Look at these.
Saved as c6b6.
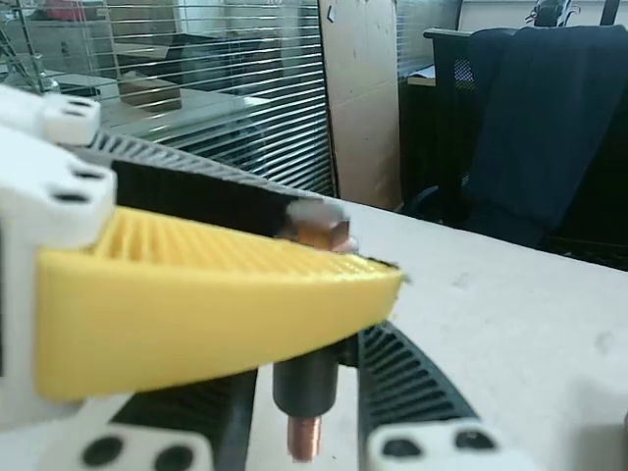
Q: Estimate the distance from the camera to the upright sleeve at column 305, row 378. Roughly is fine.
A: I'd estimate 12 centimetres.
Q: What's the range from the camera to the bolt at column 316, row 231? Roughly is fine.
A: 13 centimetres or so.
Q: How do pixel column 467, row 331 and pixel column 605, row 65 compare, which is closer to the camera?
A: Pixel column 467, row 331 sits closer.
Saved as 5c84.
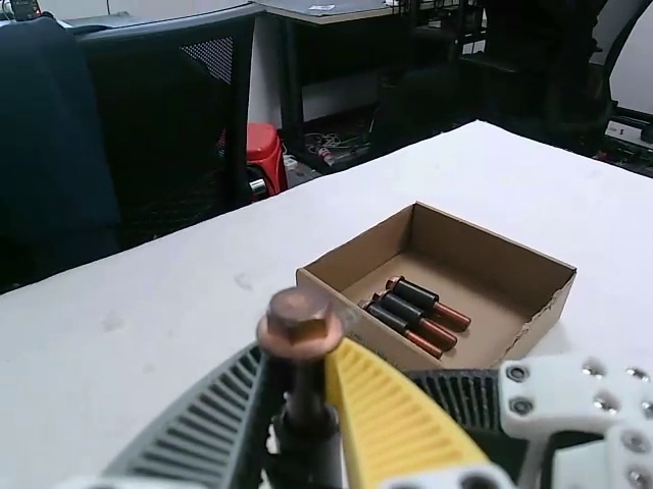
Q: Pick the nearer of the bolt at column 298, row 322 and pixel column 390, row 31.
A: The bolt at column 298, row 322 is nearer.
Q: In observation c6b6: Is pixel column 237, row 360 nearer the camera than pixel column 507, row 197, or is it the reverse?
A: Closer: pixel column 237, row 360
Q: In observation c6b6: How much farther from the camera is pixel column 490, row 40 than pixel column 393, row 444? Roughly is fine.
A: By about 59 centimetres.
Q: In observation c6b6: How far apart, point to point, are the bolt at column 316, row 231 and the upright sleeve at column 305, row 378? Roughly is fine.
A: Around 4 centimetres.
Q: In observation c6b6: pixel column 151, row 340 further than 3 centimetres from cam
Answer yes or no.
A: Yes
